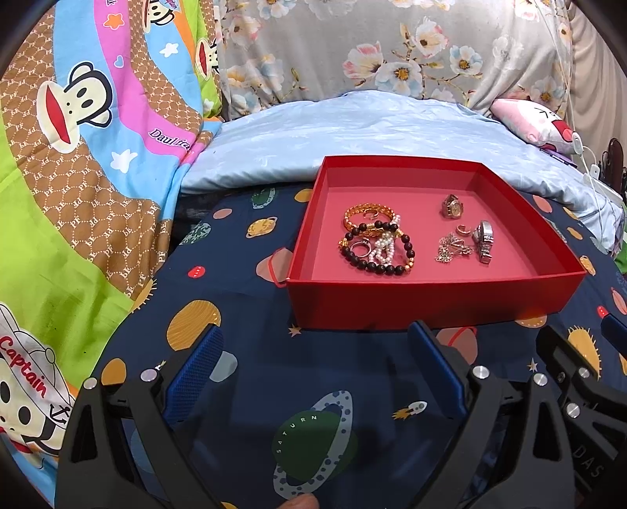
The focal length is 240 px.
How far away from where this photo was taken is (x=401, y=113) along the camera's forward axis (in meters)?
0.69

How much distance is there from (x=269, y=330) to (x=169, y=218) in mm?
266

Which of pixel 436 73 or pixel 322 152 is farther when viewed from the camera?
pixel 436 73

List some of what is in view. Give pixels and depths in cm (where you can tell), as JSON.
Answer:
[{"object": "gold chain bracelet", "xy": [353, 213]}, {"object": "pearl bracelet", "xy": [384, 244]}, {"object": "light blue blanket", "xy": [353, 129], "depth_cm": 49.9}, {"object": "silver watch", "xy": [484, 238], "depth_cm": 19.1}, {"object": "shallow red box", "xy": [430, 301], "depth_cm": 13.0}, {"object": "gold watch", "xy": [452, 206], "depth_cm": 24.7}]

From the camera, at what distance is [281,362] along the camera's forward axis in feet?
0.48

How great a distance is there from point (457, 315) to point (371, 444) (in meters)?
0.10

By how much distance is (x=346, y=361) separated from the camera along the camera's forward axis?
0.470 ft

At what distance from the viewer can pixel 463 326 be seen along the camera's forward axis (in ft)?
0.48

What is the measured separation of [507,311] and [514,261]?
0.09 metres

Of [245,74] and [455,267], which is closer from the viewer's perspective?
[455,267]

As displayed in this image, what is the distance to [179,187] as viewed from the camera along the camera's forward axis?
351mm

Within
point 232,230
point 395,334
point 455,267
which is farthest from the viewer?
point 232,230

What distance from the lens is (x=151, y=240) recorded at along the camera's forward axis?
274 mm

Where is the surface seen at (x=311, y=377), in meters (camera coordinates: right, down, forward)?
(-0.001, 0.077, 0.137)

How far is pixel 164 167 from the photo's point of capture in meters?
0.36

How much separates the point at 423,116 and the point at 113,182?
2.912 feet

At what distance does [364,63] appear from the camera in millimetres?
773

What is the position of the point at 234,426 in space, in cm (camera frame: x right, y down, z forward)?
(-4.8, 10.3, 11.2)
